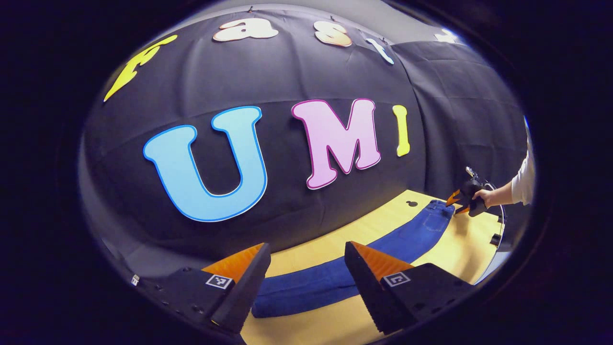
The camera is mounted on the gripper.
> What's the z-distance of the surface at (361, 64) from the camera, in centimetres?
46.5 centimetres
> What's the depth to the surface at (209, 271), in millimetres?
71 millimetres
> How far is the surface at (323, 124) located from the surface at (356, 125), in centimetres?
13.5 centimetres
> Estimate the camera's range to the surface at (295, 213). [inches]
19.4 inches
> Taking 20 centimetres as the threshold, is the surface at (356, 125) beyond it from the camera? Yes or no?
yes
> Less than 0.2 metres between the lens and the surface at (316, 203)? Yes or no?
no
